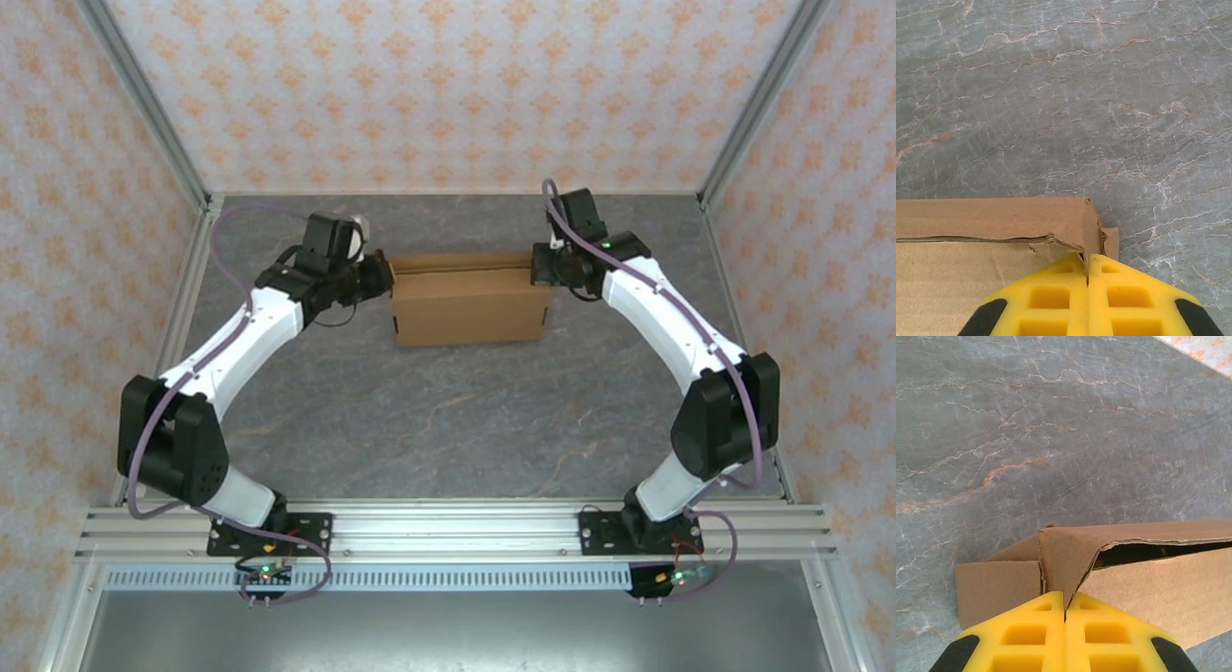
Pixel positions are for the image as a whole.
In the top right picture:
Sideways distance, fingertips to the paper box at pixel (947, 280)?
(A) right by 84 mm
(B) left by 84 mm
B
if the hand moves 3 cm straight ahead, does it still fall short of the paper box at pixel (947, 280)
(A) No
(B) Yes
B
